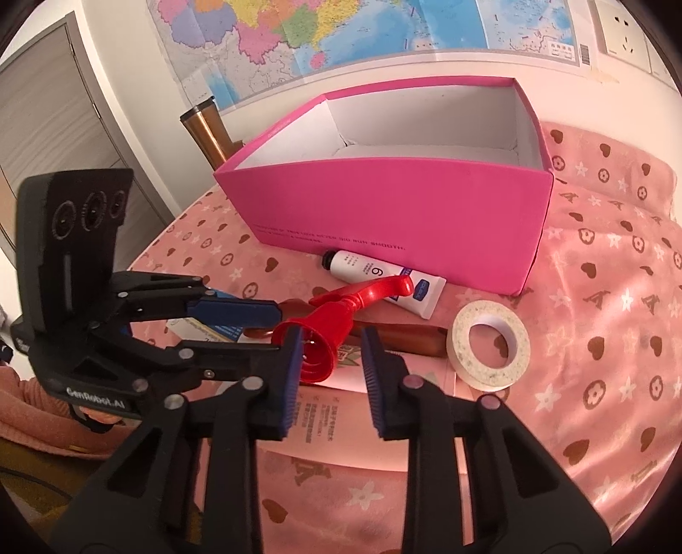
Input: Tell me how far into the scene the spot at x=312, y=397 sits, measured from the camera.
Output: 139 mm
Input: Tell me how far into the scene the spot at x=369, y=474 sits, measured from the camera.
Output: 112 mm
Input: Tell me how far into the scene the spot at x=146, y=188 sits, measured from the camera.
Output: 1147 mm
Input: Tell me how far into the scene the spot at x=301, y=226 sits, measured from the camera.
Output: 236 mm
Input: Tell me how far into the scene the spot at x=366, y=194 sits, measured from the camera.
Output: 164 mm
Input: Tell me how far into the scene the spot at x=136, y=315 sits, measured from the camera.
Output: 134 mm
